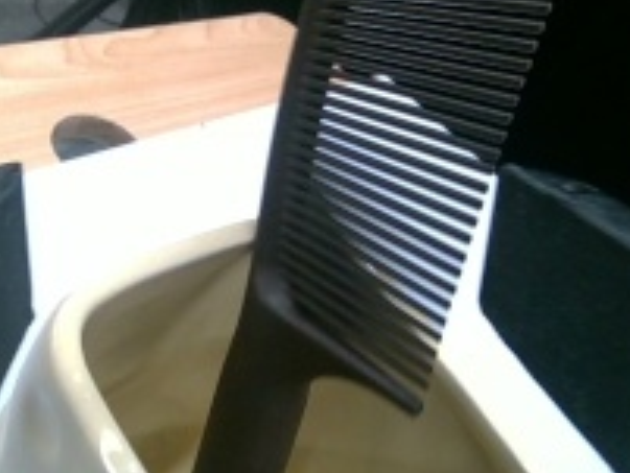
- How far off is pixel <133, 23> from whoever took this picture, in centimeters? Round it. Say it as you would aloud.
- One hundred fifty-one centimetres.
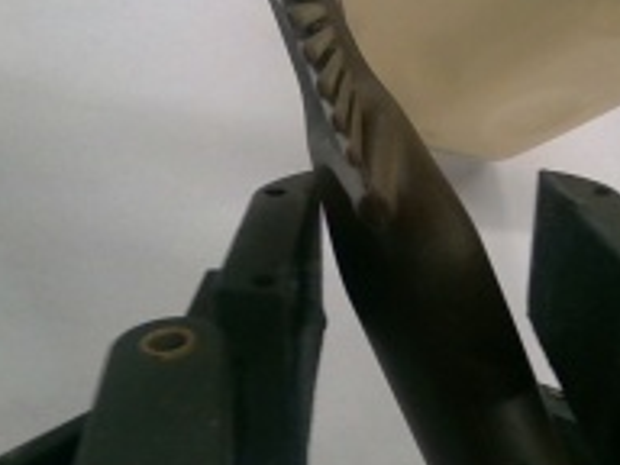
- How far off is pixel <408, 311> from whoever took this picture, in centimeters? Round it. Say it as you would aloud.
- Nine centimetres.
